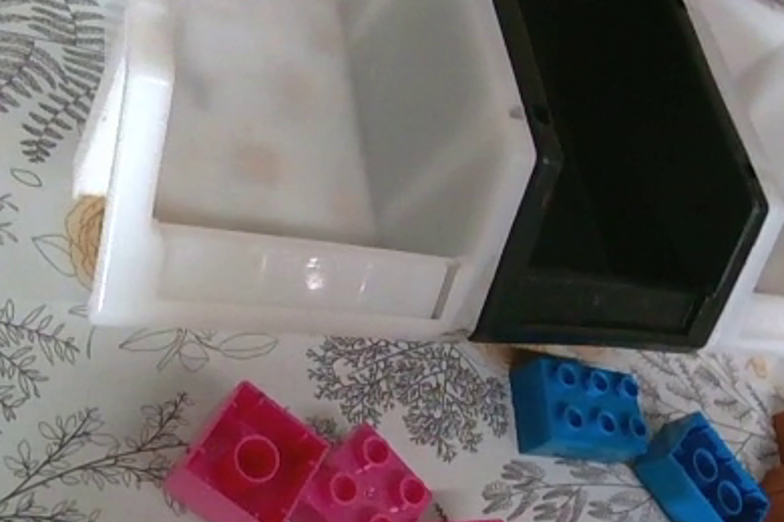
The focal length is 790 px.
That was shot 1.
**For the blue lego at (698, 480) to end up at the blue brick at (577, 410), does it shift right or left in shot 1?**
Left.

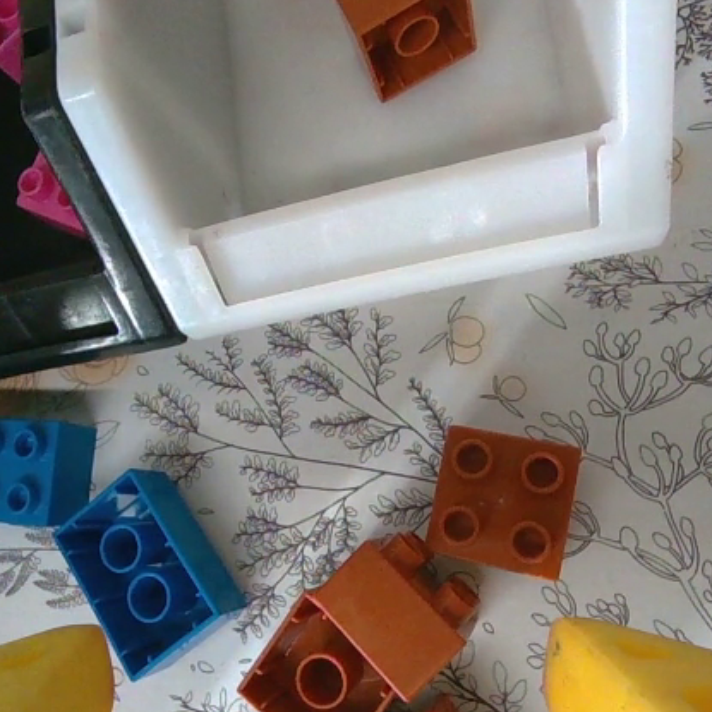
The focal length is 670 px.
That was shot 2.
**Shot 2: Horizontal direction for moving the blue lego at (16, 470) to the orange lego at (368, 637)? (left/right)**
Right.

